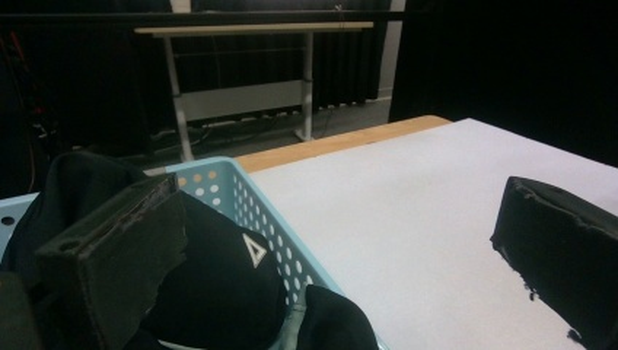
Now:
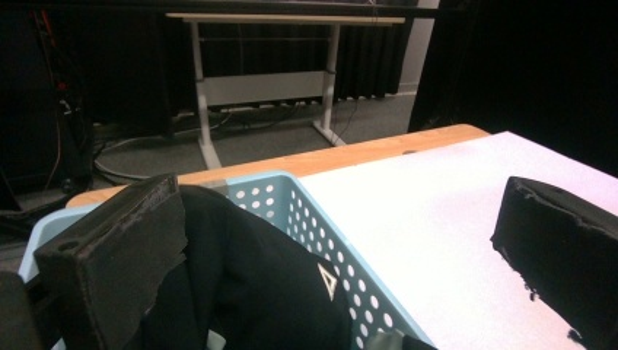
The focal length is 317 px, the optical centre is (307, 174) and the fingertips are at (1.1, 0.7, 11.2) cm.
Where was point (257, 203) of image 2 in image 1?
[201, 190]
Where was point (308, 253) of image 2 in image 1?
[236, 226]
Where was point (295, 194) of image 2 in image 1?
[236, 178]
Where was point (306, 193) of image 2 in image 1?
[244, 175]
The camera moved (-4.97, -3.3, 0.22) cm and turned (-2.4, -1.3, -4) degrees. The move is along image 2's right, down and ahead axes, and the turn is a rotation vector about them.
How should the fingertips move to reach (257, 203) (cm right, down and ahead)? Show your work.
Match in image 1: (201, 190)
Lens distortion: small
Corrected for the turn = (201, 190) rotated by (2.4, 1.3, 4) degrees = (209, 170)
Shift in x = 209 - 257 = -48 px
Pixels from centre = 209 - 307 = -98 px
Depth = (focal length * move right - pixels from centre * move ahead) / shift = (317 * (-4.97) - (-98) * 0.22) / (-48) = (-1575.49 - (-21.56)) / (-48) = -1553.93 / (-48) = 32.4 cm
Right of the camera = (x - centre x) * depth / focal length = (257 - 307) * 32.4 / 317 = -5.1 cm
Down from the camera = (y - centre y) * depth / focal length = (203 - 174) * 32.4 / 317 = 3.0 cm
Offset = (right, down, depth) - fingertips = (-5.1, 3.0, 32.4) - (1.1, 0.7, 11.2) = (-6.2, 2.3, 21.2) cm
Would closing now pinch that exact spot? no
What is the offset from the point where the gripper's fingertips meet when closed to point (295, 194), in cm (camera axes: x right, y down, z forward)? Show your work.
Match in image 1: (236, 178)
Lens distortion: small
Corrected for the turn = (236, 178) rotated by (2.4, 1.3, 4) degrees = (244, 160)
Shift in x = 244 - 295 = -51 px
Pixels from centre = 244 - 307 = -63 px
Depth = (focal length * move right - pixels from centre * move ahead) / shift = (317 * (-4.97) - (-63) * 0.22) / (-51) = (-1575.49 - (-13.86)) / (-51) = -1561.63 / (-51) = 30.6 cm
Right of the camera = (x - centre x) * depth / focal length = (295 - 307) * 30.6 / 317 = -1.2 cm
Down from the camera = (y - centre y) * depth / focal length = (194 - 174) * 30.6 / 317 = 1.9 cm
Offset = (right, down, depth) - fingertips = (-1.2, 1.9, 30.6) - (1.1, 0.7, 11.2) = (-2.3, 1.2, 19.4) cm
Would closing now pinch that exact spot? no
